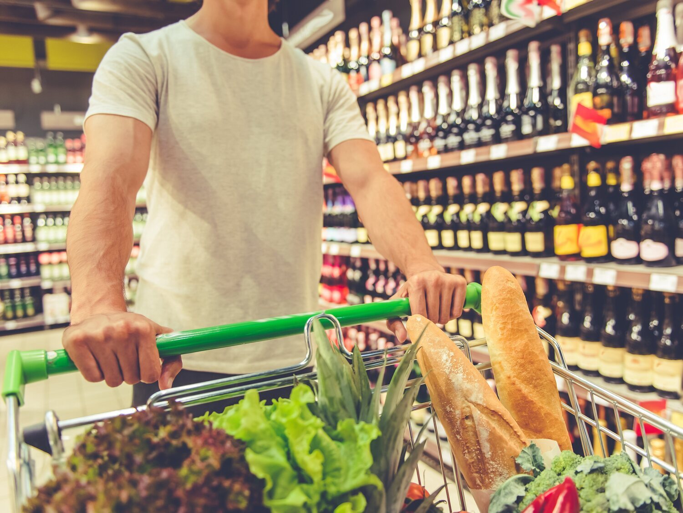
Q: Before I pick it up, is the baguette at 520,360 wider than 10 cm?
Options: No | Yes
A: No
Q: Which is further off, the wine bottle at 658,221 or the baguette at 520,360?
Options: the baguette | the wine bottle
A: the wine bottle
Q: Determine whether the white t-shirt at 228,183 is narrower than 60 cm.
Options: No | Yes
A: Yes
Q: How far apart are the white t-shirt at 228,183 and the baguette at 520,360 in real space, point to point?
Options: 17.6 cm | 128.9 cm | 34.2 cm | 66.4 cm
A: 66.4 cm
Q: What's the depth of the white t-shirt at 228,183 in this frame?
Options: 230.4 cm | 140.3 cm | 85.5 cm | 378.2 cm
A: 140.3 cm
